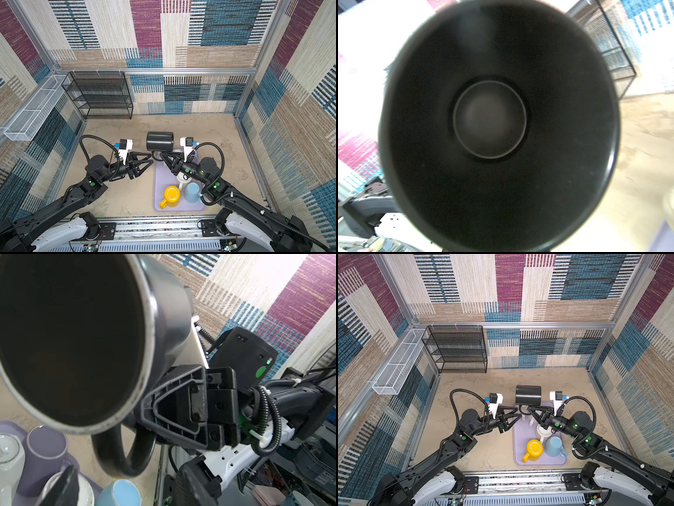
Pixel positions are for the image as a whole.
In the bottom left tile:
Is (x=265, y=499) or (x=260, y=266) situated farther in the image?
(x=265, y=499)

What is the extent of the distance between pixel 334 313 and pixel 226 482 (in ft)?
1.817

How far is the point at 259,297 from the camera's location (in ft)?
2.118

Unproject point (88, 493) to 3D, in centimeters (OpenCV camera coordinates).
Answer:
(-13.0, 17.1, 31.6)

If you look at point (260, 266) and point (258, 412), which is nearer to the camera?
point (258, 412)

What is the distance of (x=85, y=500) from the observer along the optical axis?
0.305 meters

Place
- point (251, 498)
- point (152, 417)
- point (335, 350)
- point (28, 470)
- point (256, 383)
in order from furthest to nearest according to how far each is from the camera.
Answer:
point (251, 498)
point (335, 350)
point (28, 470)
point (256, 383)
point (152, 417)

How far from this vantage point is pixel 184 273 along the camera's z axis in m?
0.628

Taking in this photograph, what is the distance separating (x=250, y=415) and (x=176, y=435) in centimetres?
18.6

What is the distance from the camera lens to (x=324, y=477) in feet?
6.720

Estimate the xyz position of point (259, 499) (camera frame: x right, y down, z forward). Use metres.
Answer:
(0.294, 0.374, 0.780)

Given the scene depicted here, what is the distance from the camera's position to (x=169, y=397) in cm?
17.9

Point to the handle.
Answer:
(120, 452)

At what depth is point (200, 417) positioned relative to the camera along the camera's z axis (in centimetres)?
18.0

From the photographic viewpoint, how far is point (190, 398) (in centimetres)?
18.1

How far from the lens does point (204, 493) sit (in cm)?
7.9

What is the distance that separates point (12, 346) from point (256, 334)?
2.309ft
